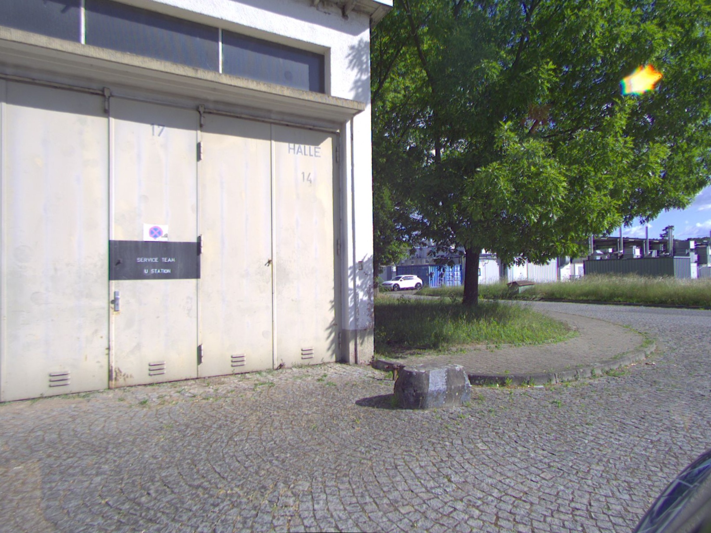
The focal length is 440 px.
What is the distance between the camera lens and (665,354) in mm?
8728

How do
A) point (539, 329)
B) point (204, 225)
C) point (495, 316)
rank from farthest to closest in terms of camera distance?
point (495, 316) → point (539, 329) → point (204, 225)

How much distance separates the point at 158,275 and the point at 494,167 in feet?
17.7

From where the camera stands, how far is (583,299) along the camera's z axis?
2650cm

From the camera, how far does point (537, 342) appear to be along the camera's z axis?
9058mm

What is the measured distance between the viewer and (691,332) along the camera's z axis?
39.1ft

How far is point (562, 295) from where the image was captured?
2791 cm

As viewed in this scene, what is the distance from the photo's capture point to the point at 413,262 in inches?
2017

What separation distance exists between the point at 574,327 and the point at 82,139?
11.3 meters

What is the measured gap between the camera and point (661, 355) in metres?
8.63

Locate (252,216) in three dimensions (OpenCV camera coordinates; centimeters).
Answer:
(-149, -70, 630)

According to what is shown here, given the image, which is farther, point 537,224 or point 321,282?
point 537,224

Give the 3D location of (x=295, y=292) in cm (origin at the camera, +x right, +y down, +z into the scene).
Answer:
(-92, 38, 660)

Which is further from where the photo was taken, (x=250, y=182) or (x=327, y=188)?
(x=327, y=188)

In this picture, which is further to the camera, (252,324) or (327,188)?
(327,188)

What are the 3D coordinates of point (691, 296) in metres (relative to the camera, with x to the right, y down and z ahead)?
(16.32, 1.43, 22.40)

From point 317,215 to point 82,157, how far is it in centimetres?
322

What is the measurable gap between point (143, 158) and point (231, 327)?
8.00 feet

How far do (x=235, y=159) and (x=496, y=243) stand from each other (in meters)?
4.68

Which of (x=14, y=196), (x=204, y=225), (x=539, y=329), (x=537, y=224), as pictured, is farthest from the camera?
(x=539, y=329)

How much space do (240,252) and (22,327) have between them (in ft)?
8.75

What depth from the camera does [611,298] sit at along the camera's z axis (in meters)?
25.3

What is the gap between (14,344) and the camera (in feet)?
15.7
